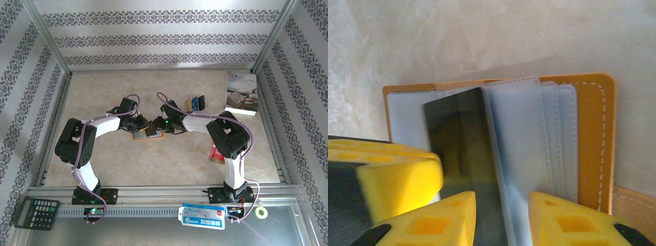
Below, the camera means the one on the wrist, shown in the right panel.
Distance from the fingertips to the grey-blue sleeve leaf seen at column 518, row 152: 2.3 cm.
